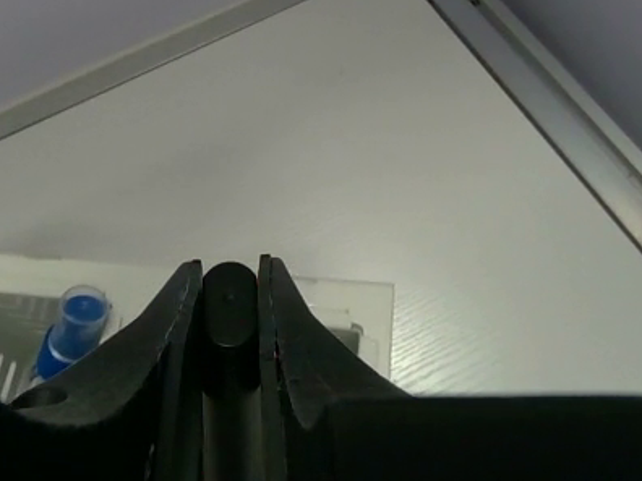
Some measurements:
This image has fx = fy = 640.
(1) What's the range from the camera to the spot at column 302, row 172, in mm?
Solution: 399 millimetres
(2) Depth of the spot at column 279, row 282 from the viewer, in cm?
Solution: 13.0 centimetres
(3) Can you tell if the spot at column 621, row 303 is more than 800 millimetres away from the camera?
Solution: no
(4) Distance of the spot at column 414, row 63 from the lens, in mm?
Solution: 429 millimetres
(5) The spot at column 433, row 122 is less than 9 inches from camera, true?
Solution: no
